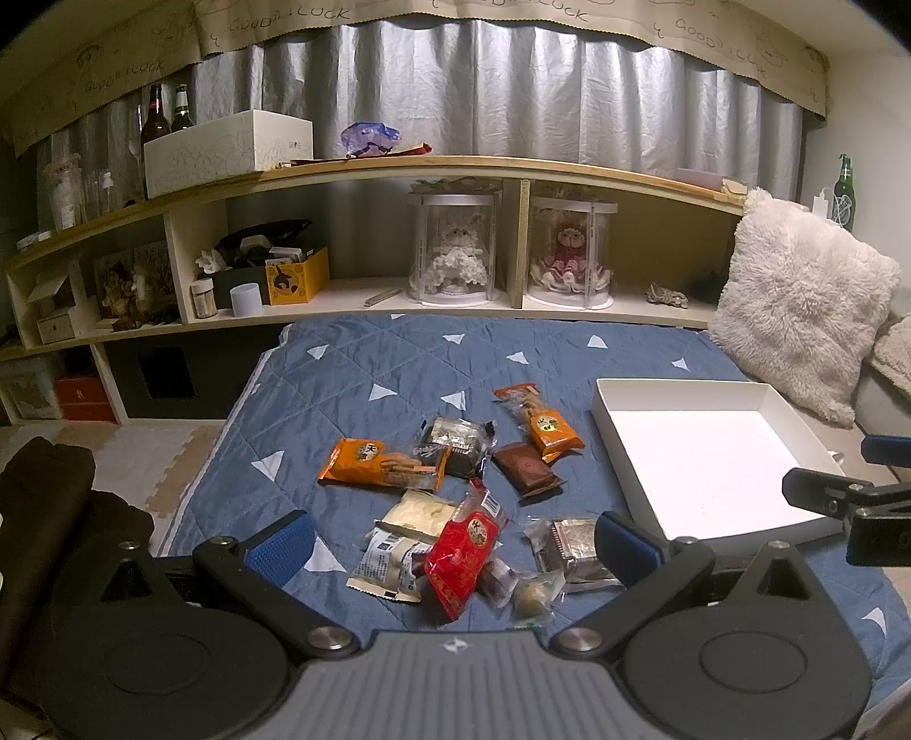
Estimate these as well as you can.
**Suppose a sound pulse were emitted from the camera. Which would it hit sooner, the orange biscuit pack at (552,435) or the red packet at (456,558)?**
the red packet

**Would a student be correct in claiming the camera is closer to the red packet at (456,558) than to the dark snack at (520,461)?**
yes

